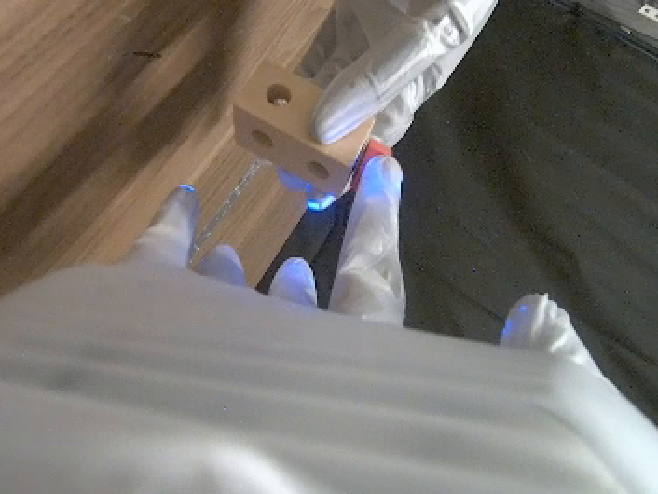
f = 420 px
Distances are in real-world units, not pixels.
Compute the norm of the vector from the spot at (500, 222) to the spot at (25, 254).
69.2 cm
Taking 150 cm as the threshold, is the spot at (500, 222) beyond it from the camera?
Nope
Need depth of the spot at (241, 62) from the camera.
30.7 cm
The spot at (176, 144) is it farther from camera than the spot at (25, 254)?
Yep
Work out how far the spot at (241, 62) is from the spot at (25, 211).
17.5 cm
